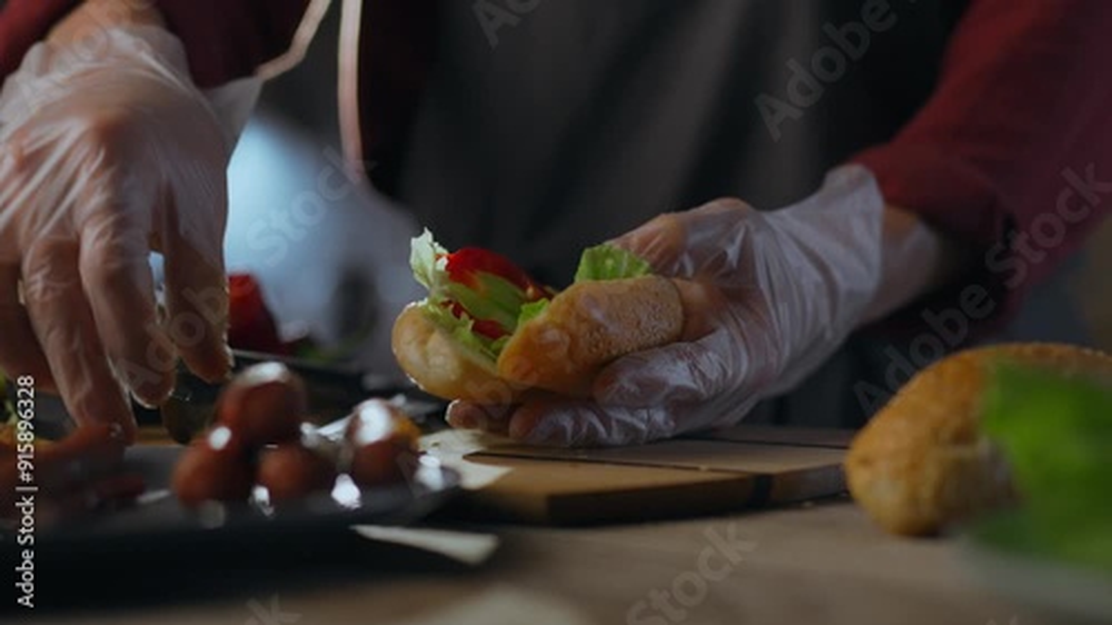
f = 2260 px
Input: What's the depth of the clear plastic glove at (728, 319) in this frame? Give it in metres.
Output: Maybe 1.089 m.
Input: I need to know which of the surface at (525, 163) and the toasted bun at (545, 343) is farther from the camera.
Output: The surface at (525, 163) lies farther out.
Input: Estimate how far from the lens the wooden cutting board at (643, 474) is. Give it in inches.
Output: The wooden cutting board at (643, 474) sits about 34.1 in away.
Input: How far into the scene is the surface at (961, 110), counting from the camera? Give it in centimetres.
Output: Approximately 123.4 cm.
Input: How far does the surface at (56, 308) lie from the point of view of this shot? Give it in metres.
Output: About 0.981 m from the camera.
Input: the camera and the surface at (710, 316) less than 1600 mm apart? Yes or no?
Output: yes
